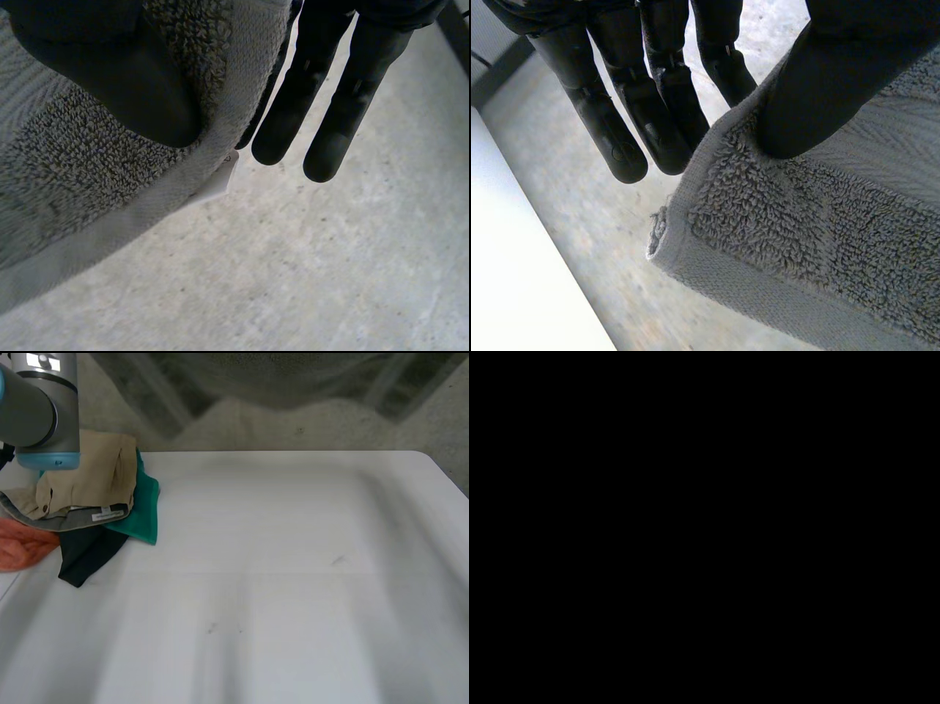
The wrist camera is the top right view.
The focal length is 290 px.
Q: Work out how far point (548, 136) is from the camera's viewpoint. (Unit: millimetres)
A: 885 mm
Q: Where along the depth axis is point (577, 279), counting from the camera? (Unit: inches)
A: 24.8 in
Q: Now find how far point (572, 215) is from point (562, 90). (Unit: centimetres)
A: 48.2 cm
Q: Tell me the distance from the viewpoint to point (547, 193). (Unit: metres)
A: 0.784 m
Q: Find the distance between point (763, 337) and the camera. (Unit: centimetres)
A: 45.4 cm
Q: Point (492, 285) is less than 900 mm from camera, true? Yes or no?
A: yes
